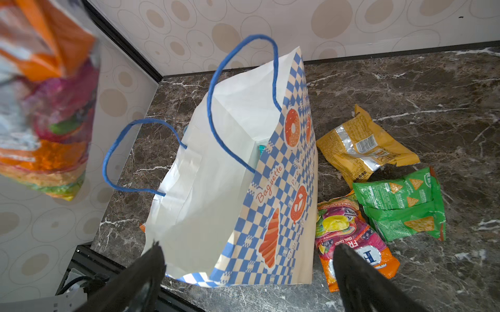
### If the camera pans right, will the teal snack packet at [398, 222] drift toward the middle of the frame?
Yes

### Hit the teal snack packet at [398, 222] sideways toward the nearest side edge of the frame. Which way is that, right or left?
Right

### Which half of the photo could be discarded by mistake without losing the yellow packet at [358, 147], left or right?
Left

